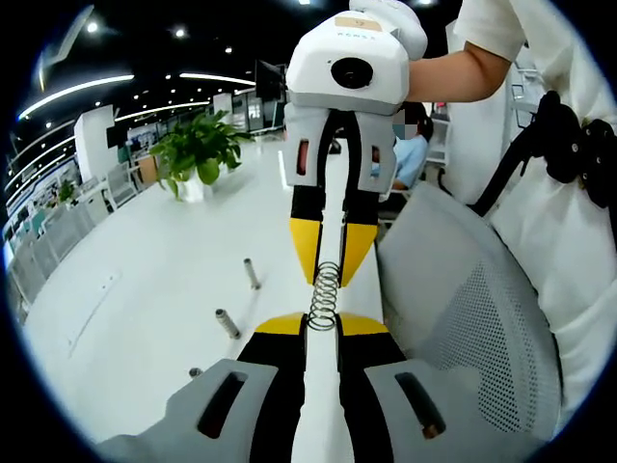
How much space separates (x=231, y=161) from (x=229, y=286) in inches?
19.86

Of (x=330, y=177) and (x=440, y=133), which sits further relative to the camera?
(x=440, y=133)

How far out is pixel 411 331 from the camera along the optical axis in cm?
23.2

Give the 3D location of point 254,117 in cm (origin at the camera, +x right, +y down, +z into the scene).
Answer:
(-181.3, -316.4, 510.8)

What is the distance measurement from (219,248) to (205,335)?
21.4 cm

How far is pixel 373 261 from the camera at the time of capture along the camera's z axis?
14.28 inches

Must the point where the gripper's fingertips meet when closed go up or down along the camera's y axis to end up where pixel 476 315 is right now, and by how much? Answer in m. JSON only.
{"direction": "down", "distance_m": 0.036}

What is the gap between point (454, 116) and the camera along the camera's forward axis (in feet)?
6.781

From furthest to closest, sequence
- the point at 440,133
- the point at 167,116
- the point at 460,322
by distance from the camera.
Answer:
the point at 167,116 > the point at 440,133 > the point at 460,322

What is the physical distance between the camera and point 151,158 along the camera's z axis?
3119 mm

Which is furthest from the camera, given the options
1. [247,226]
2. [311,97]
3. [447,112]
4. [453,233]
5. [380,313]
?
[447,112]

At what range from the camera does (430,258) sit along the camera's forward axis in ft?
0.831

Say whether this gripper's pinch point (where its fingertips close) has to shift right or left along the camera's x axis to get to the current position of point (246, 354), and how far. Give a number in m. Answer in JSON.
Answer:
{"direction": "left", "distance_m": 0.032}

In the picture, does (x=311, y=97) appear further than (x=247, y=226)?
No

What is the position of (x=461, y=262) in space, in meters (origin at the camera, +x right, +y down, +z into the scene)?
(0.173, 0.043, 0.201)

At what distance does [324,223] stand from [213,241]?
0.869ft

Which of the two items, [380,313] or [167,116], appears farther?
[167,116]

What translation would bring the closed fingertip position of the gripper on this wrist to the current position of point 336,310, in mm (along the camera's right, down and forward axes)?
(24, 61, 161)

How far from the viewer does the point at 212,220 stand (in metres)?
0.515

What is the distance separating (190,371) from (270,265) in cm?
24.2

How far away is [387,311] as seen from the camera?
11.51 inches

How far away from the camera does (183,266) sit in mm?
353

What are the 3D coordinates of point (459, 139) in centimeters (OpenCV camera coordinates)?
(191.2, -118.5, 209.9)

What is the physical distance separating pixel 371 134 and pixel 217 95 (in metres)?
6.275

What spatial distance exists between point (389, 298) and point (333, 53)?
0.323 metres

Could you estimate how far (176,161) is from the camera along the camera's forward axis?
503 millimetres

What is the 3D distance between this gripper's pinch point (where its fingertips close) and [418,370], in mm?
72
